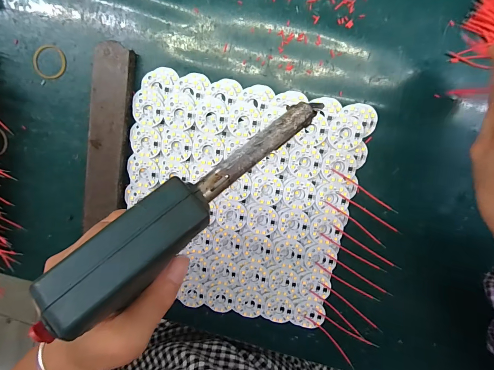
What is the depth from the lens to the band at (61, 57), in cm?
29.3
